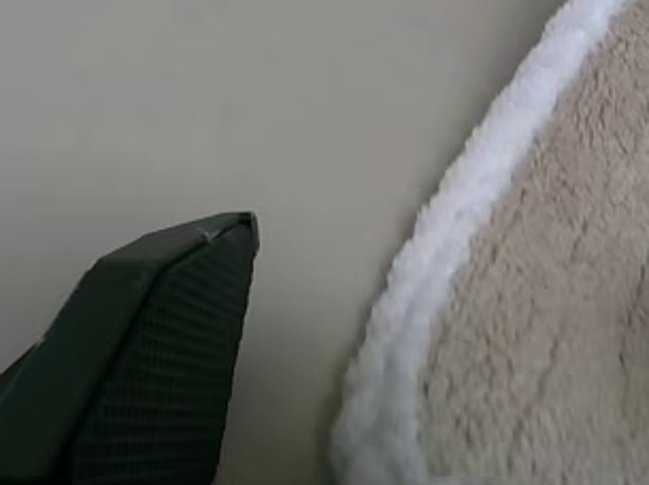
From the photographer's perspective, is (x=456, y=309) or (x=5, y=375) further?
(x=456, y=309)

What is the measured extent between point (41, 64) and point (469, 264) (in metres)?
0.071

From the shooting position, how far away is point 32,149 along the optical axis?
0.120 m

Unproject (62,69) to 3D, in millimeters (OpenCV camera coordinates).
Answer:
(-39, -26, 129)

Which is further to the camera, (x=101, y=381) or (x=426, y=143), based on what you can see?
(x=426, y=143)

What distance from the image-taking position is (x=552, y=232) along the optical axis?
11.3cm

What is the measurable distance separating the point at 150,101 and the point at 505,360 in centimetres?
6.6

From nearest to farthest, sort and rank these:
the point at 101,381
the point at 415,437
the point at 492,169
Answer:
the point at 101,381, the point at 415,437, the point at 492,169

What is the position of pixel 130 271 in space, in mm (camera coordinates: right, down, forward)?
(-17, 2, 78)

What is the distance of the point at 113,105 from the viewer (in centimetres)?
12.7

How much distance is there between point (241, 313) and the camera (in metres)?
0.093

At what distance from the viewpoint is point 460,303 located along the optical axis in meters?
0.103

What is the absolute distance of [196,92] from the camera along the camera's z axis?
0.430ft

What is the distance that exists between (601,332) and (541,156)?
3.0cm

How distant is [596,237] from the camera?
113 mm

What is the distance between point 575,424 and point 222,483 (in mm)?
40

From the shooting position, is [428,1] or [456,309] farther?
[428,1]

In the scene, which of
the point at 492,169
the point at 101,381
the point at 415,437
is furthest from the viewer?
the point at 492,169

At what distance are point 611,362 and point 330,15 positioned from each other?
0.081 meters

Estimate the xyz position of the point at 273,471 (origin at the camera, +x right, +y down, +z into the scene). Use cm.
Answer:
(-0.5, 2.5, 9.3)

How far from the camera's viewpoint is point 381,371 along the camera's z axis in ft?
0.320

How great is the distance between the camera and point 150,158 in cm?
12.2

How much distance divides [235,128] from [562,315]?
5.6 cm
